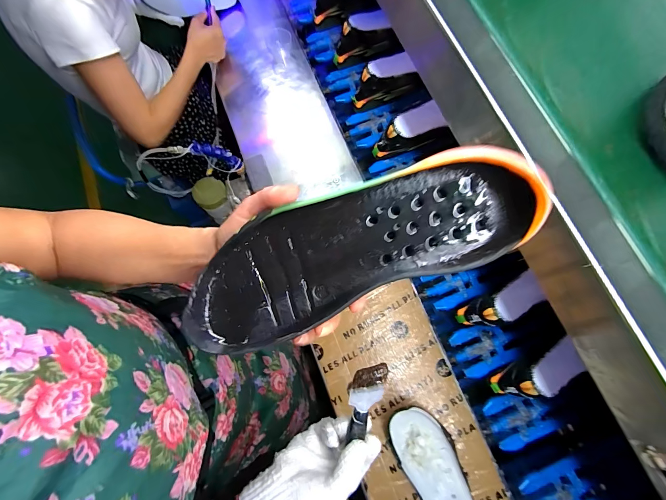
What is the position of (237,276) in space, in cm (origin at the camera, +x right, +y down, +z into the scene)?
(-7.7, 2.1, 24.8)

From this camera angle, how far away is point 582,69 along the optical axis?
0.293 metres

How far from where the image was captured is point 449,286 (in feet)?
2.112

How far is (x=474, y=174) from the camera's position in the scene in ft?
0.675

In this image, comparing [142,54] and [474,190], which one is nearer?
[474,190]

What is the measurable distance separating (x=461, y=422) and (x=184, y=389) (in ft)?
1.622

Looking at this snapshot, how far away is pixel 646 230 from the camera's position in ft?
0.830

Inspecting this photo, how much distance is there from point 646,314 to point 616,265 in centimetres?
4.1

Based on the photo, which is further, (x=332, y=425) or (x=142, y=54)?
(x=142, y=54)

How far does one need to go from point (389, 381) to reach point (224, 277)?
45.1cm

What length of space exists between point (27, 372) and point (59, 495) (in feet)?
0.231

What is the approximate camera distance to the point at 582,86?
0.288m

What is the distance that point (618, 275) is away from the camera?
24.2 centimetres

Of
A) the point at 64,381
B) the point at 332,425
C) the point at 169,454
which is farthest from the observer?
the point at 332,425

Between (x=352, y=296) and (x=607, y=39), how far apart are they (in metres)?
0.354

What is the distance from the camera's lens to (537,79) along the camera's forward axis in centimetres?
28.8

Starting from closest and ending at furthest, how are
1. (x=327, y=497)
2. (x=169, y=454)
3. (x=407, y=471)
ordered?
(x=169, y=454), (x=327, y=497), (x=407, y=471)

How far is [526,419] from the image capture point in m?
0.579

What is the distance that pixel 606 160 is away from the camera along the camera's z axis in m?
0.272

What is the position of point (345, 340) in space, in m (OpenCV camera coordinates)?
(0.024, 0.179, 0.607)

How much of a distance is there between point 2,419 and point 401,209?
0.255 metres

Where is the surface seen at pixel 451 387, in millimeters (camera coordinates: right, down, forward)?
(219, 255, 572)

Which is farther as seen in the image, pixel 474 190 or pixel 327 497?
pixel 327 497
